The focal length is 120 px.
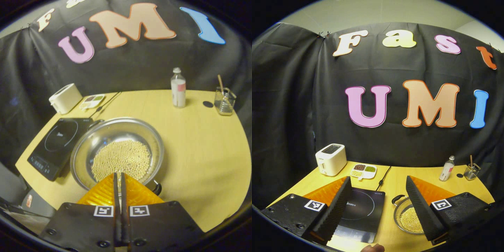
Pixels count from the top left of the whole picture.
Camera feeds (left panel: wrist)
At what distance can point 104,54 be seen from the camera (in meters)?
0.52

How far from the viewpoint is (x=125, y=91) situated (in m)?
0.71

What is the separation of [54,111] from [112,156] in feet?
2.46

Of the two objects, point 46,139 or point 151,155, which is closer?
point 151,155

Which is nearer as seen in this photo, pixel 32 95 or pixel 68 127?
pixel 68 127

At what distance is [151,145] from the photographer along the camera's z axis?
1.070ft

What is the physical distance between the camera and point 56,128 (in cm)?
49.2

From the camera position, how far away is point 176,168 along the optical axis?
0.918ft

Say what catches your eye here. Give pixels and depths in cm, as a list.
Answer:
- table (200,140): 32.3 cm

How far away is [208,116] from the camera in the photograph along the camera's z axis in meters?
0.39

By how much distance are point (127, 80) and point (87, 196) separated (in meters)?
0.69

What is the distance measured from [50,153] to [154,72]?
686 mm

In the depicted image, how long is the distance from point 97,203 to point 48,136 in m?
0.53

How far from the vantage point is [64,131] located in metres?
0.45

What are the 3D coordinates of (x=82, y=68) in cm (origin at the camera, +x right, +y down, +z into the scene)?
(-28.6, -44.8, 63.2)

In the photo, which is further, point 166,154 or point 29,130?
point 29,130

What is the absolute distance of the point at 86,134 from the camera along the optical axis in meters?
0.35

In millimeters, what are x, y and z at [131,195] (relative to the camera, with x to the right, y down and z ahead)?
(7, 76, 89)
